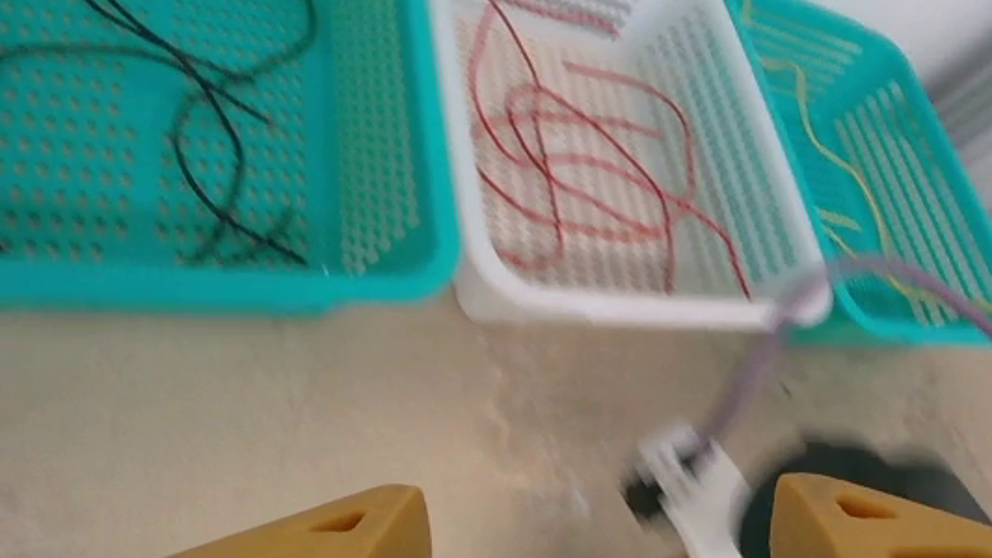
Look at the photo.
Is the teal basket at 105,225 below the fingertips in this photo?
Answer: No.
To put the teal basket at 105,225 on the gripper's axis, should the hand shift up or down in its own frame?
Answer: It's down.
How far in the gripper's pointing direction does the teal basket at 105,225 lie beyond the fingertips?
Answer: Estimated 26.0 centimetres.
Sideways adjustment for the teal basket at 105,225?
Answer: 24.7 centimetres to the left, more or less.
